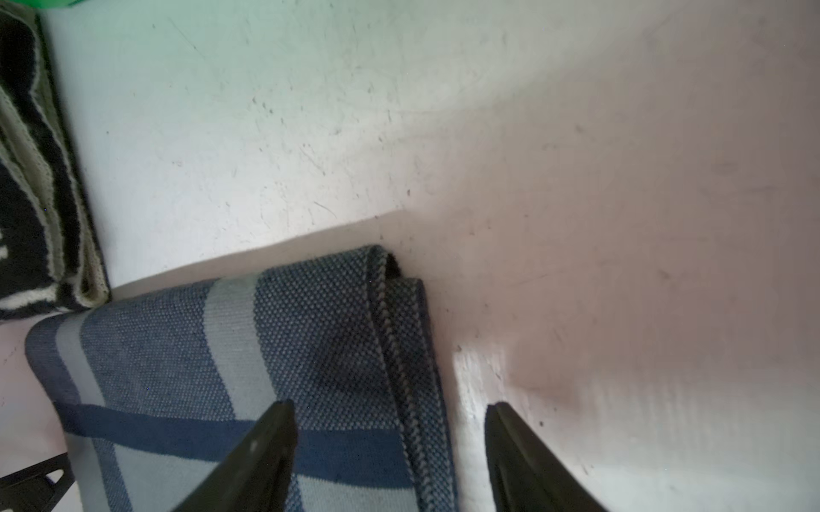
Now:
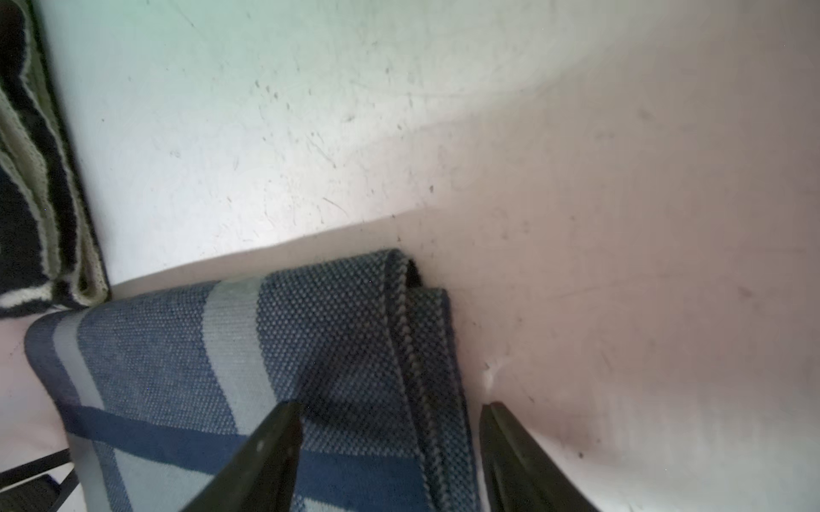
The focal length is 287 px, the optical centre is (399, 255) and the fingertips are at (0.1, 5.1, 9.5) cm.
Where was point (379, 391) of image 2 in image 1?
[363, 369]
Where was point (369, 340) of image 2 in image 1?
[353, 323]
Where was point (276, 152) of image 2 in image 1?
[271, 161]
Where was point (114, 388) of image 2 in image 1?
[116, 384]
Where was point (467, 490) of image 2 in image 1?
[442, 457]
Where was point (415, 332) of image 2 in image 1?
[393, 316]
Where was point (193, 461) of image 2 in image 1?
[192, 449]
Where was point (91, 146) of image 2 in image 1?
[96, 157]
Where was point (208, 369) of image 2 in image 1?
[208, 358]
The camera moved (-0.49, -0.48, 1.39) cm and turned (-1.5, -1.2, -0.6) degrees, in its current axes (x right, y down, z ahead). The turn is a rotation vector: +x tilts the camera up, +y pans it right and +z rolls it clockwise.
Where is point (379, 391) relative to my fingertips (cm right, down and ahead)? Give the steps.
Same point in image 1: (363, 369)
Lens distortion: small
Corrected for the turn = (363, 369) rotated by (1.5, 1.2, 0.6) degrees = (368, 360)
Parallax in y = 360 - 391 = -31 px
Pixels from centre = 360 - 255 = 105 px
Depth = (focal length * move down - pixels from centre * move ahead) / parallax = (287 * (-0.48) - 105 * 1.39) / (-31) = (-137.76 - 145.95) / (-31) = -283.71 / (-31) = 9.2 cm
Right of the camera ≈ -0.6 cm
Down from the camera ≈ 4.1 cm
From the fingertips = (right, down, depth) - fingertips = (-0.6, 4.1, 9.2) - (0.1, 5.1, 9.5) = (-0.7, -1.0, -0.3) cm
Between the fingers? maybe
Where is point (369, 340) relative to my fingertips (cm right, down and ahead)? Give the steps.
Same point in image 1: (353, 323)
Lens distortion: small
Corrected for the turn = (353, 323) rotated by (1.5, 1.2, 0.6) degrees = (359, 314)
Parallax in y = 314 - 340 = -26 px
Pixels from centre = 314 - 255 = 59 px
Depth = (focal length * move down - pixels from centre * move ahead) / parallax = (287 * (-0.48) - 59 * 1.39) / (-26) = (-137.76 - 82.01) / (-26) = -219.77 / (-26) = 8.5 cm
Right of the camera ≈ -0.9 cm
Down from the camera ≈ 2.3 cm
From the fingertips = (right, down, depth) - fingertips = (-0.9, 2.3, 8.5) - (0.1, 5.1, 9.5) = (-1.0, -2.8, -1.0) cm
Between the fingers? no
